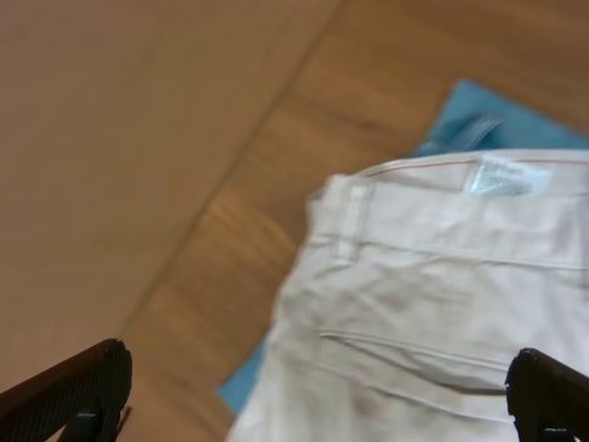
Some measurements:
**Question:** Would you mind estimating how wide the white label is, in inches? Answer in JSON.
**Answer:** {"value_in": 0.8}

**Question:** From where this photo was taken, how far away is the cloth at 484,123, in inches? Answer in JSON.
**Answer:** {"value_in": 12.5}

